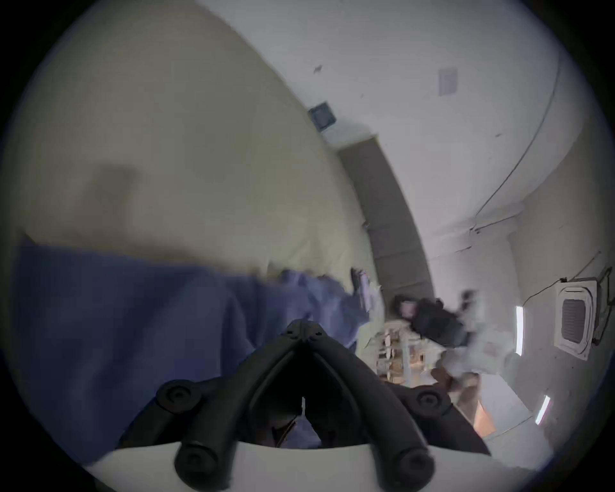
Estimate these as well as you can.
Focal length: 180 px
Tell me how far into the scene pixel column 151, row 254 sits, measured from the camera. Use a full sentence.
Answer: From the viewpoint of this photo, pixel column 151, row 254 is 0.093m away.
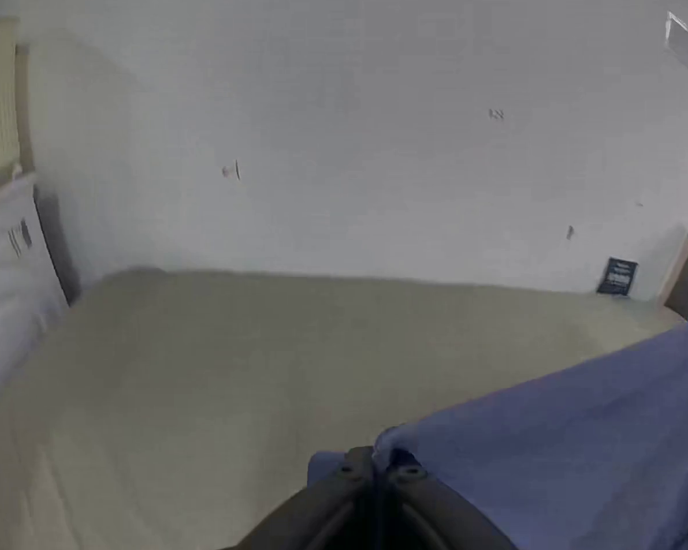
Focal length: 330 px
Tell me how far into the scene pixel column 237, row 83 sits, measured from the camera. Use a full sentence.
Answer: From the viewpoint of this photo, pixel column 237, row 83 is 0.670m away.
